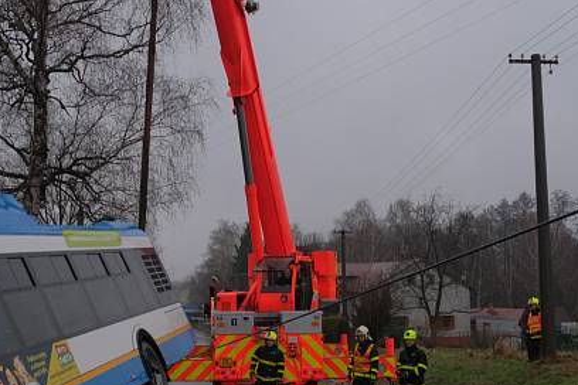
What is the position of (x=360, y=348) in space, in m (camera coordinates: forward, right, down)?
(14.95, 1.20, 2.66)

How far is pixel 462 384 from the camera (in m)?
18.7

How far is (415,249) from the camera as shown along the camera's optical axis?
80.3 metres

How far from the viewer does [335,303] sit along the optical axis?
15360 mm

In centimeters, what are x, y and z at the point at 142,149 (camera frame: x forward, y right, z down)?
(2329, -395, -117)

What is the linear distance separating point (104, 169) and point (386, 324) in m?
25.1

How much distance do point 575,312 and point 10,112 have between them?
208 ft

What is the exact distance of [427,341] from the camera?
162 feet

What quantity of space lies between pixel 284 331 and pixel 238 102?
414cm

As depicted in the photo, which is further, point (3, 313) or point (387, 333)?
point (387, 333)

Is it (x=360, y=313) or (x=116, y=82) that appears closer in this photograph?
(x=116, y=82)

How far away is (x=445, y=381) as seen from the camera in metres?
19.7

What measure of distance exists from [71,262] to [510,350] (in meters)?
16.1

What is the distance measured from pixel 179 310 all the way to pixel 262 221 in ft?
7.46

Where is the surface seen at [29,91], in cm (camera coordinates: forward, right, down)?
(1884, -573, -224)

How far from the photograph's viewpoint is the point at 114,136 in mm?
23125

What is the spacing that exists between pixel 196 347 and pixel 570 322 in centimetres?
6243

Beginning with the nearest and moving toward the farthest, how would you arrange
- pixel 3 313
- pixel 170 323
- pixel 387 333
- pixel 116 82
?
pixel 3 313, pixel 170 323, pixel 116 82, pixel 387 333

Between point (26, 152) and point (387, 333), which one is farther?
point (387, 333)

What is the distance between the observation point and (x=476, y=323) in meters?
72.8

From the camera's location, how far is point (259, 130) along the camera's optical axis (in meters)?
15.2

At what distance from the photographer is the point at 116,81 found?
75.1 feet

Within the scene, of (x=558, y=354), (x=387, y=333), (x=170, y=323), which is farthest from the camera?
(x=387, y=333)
